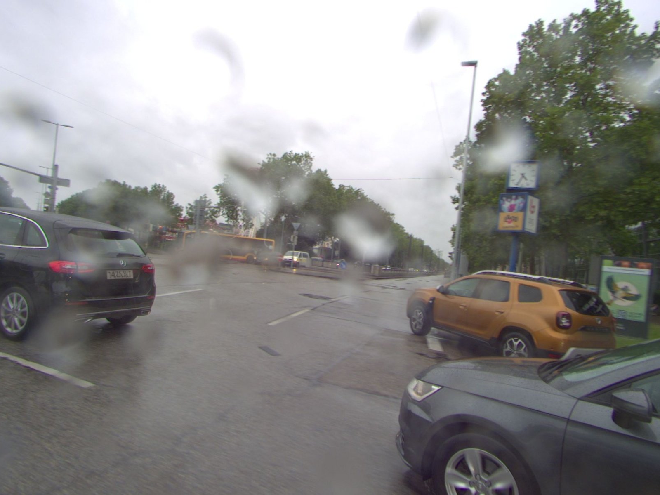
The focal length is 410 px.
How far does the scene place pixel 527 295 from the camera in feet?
23.8

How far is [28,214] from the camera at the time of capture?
514 cm

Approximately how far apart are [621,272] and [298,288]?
36.2 feet

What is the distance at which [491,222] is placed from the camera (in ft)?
77.3

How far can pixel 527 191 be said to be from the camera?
14470 millimetres

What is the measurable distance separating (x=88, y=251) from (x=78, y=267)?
0.29 metres

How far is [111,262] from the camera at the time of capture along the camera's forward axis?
490 cm

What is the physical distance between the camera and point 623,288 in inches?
506

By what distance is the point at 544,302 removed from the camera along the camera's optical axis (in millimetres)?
7792

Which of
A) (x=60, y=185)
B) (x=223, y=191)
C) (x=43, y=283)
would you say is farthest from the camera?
(x=223, y=191)

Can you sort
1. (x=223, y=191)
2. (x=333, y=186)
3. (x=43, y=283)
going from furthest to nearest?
1. (x=333, y=186)
2. (x=223, y=191)
3. (x=43, y=283)

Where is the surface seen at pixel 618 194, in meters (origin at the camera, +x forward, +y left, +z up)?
(21.49, -14.80, 2.62)

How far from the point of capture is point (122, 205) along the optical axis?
5681 cm

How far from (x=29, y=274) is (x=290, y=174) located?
2330 inches

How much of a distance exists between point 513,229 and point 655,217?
15759 mm

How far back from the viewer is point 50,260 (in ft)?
15.3

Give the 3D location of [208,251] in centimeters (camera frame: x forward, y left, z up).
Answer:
(4740, 1436, -48)

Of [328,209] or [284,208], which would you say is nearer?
[328,209]

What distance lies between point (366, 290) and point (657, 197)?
1426 centimetres

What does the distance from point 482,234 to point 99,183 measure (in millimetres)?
61796

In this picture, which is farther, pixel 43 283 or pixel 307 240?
pixel 307 240

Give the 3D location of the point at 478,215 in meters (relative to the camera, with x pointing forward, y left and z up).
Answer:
(25.08, -8.99, 1.86)

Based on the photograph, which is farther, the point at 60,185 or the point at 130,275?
the point at 60,185
